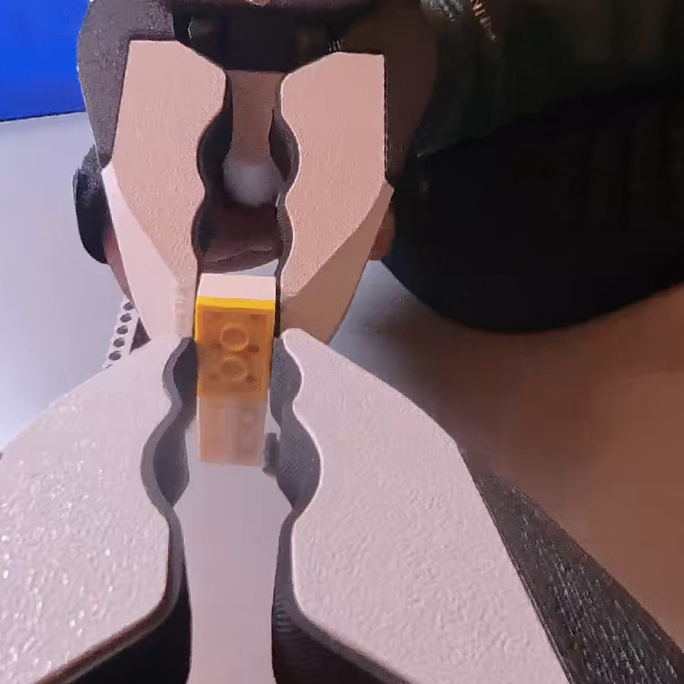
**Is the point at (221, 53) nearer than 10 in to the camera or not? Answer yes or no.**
Yes

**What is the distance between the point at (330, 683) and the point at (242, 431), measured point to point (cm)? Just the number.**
8.6

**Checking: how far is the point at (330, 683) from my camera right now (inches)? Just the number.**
2.7

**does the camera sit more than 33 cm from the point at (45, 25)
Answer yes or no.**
Yes

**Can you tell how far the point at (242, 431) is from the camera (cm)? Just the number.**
15.0

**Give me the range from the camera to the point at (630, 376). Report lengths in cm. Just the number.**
26.8

